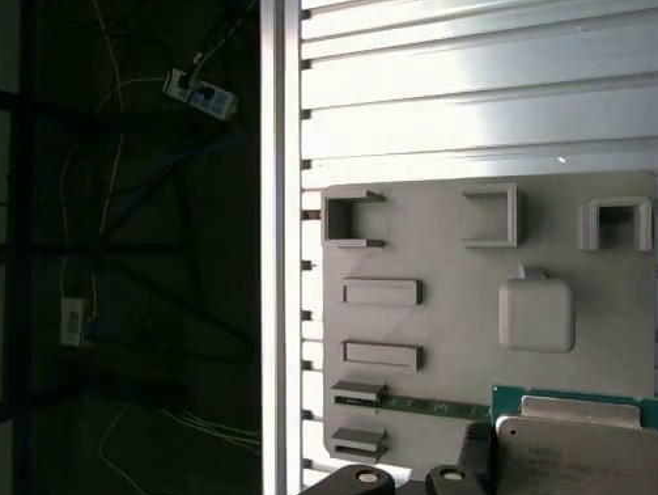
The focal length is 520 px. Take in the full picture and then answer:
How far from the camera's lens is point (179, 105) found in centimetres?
131.8

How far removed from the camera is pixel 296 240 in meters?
0.377

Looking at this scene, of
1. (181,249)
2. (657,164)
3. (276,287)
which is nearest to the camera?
(657,164)

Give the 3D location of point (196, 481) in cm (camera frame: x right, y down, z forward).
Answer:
(-33.9, 60.0, 131.0)

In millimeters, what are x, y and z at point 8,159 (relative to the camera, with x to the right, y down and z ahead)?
(-935, -258, 1461)

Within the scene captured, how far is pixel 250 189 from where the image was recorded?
4.101ft

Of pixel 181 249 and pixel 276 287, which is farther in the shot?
pixel 181 249

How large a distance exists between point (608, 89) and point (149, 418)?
1347 millimetres

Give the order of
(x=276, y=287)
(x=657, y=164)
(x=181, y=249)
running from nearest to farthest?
(x=657, y=164)
(x=276, y=287)
(x=181, y=249)

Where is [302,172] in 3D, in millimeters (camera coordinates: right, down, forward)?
(-19, -55, 377)

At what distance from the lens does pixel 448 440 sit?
337mm

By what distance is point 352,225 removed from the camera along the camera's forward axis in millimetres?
361

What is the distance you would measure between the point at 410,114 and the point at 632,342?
19.5 centimetres

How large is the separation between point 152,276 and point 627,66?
123.5 centimetres

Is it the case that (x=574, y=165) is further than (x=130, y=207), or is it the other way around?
(x=130, y=207)

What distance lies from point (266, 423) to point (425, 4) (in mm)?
316

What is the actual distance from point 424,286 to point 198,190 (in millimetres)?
1048

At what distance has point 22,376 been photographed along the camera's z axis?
1.486 m

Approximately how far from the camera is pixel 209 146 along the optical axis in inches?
50.86

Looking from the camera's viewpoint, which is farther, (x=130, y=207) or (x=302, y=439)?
(x=130, y=207)

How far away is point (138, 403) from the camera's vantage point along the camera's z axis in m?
1.375

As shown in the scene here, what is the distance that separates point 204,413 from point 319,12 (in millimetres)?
1139

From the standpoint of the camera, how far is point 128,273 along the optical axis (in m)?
1.374
